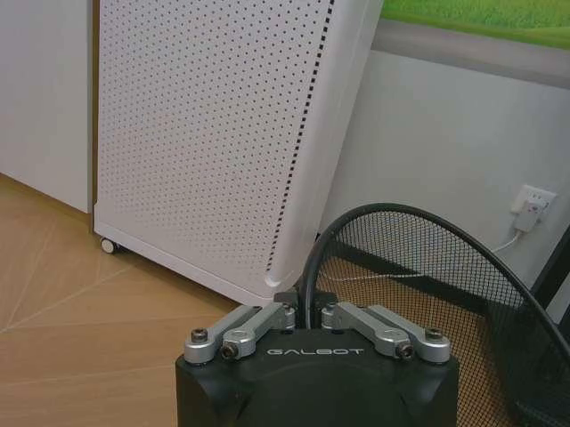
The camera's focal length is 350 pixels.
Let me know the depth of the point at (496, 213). 103.9 centimetres
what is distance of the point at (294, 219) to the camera 75.0 centimetres
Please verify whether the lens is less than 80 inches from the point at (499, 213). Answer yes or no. yes
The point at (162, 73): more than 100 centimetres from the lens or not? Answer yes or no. no
